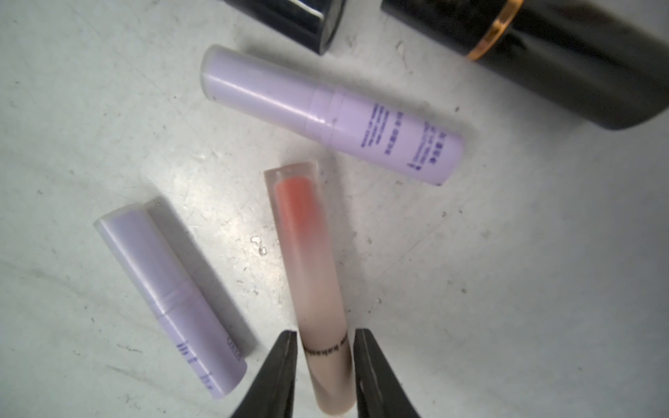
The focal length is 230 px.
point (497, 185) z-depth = 8.4 cm
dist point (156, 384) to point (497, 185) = 17.9 cm
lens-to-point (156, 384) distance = 12.0 cm
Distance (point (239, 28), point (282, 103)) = 3.3 cm
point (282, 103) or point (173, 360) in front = point (282, 103)
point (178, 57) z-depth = 8.4 cm
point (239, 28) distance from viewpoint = 8.0 cm
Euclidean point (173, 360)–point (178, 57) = 12.7 cm
